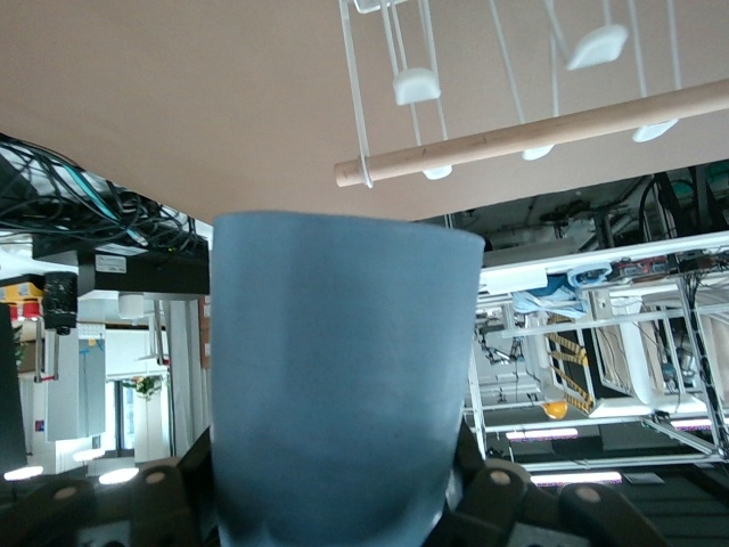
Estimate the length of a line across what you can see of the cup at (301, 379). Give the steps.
Physical size ≈ 7.2 cm
Opposite edges: (211, 379), (467, 379)
Size in pixels = 467 - 211 = 256 px
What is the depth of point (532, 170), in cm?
75.4
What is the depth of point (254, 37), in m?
0.371
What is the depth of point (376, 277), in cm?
10.3
